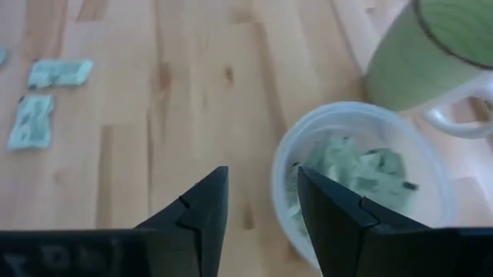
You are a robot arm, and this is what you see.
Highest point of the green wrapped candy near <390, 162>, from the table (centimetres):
8
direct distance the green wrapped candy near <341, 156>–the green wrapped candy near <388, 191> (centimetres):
3
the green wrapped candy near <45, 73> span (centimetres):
6
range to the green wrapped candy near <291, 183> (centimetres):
15
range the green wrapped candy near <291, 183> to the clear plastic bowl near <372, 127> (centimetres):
7
